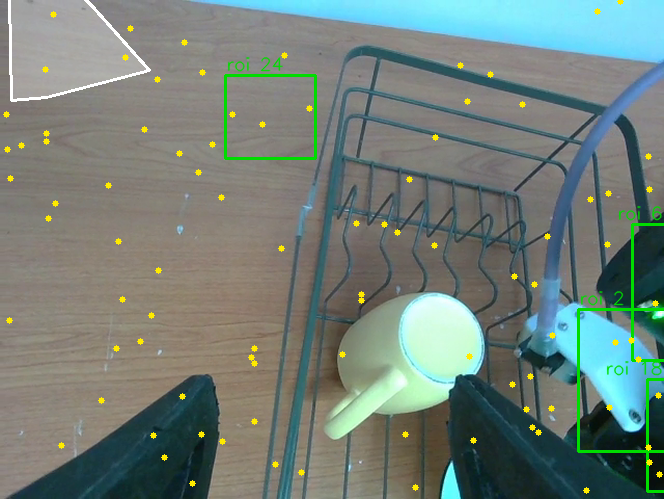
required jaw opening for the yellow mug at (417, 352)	7.1 cm
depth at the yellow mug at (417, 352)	23.9 cm
